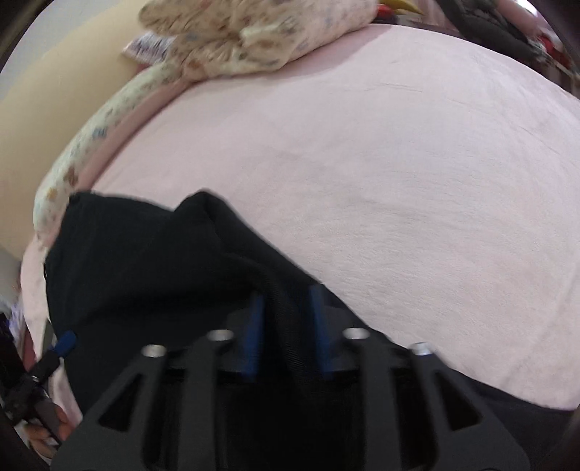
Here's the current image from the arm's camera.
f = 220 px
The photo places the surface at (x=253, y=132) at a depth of 0.250 m.
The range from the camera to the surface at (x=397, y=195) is 0.156 m.
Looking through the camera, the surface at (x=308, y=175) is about 0.190 m away.
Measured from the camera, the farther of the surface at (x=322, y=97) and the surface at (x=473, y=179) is the surface at (x=322, y=97).
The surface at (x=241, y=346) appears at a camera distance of 0.074 m.
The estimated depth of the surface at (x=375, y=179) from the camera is 0.169 m.
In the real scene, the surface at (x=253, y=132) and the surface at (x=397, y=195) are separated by 0.184 m, point to point.
